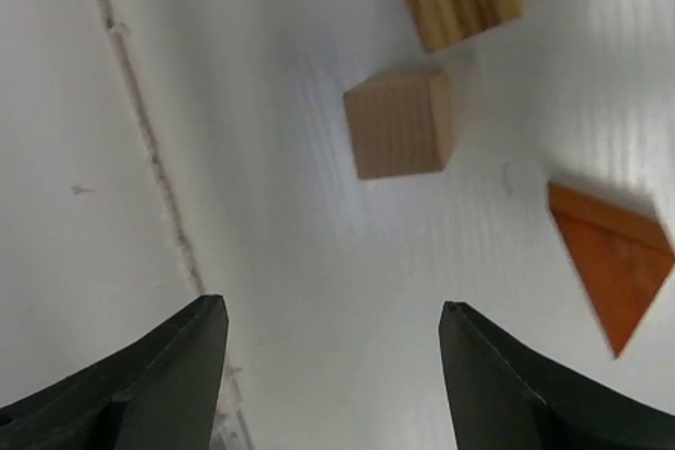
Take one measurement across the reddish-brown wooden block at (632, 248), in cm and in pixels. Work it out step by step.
Physical size ≈ 3.0 cm
Edges: (577, 273), (665, 234)
Size in the image = √((665 - 577)² + (273 - 234)²) = 96 px
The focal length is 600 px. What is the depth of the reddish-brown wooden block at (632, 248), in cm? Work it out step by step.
Depth = focal length · physical size / size in the image = 600 · 3.0 / 96 = 18.8 cm
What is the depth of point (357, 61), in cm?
21.3
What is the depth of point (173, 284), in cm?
26.8
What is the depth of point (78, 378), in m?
0.093
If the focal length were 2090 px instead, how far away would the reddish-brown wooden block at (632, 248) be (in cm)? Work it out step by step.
Depth = focal length · physical size / size in the image = 2090 · 3.0 / 96 = 65.3 cm
